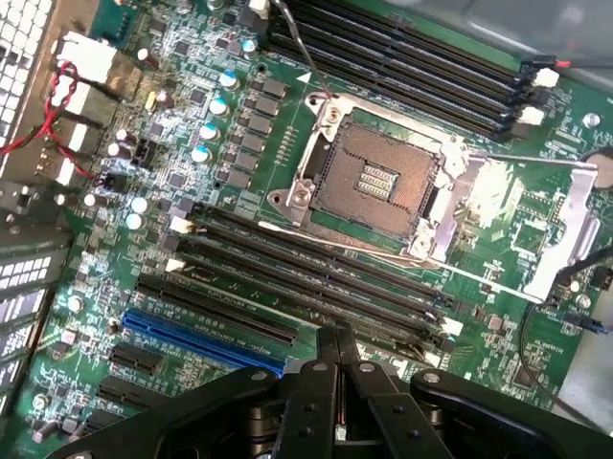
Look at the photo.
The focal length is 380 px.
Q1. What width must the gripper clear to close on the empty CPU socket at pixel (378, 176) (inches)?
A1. around 2.3 inches

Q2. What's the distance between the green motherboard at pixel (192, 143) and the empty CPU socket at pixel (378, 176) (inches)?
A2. around 4.0 inches

